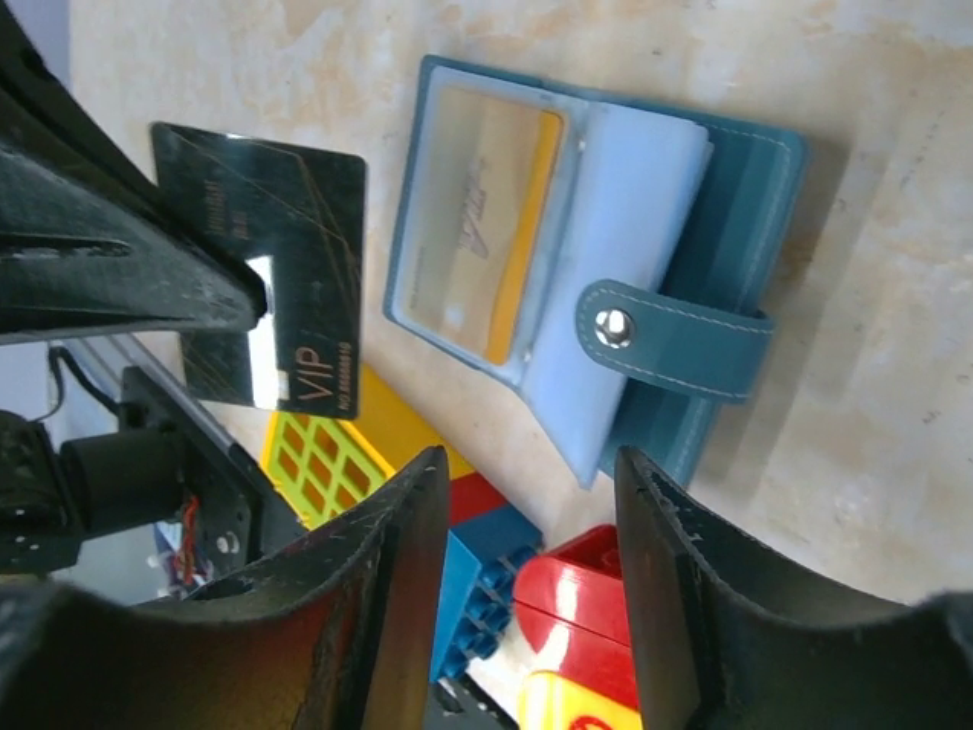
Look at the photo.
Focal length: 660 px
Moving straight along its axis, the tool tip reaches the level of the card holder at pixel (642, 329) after 0.027 metres.
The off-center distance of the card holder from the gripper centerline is 0.026 metres right.
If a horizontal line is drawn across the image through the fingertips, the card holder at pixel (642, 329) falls above it.
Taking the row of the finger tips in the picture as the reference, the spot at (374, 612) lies below it.
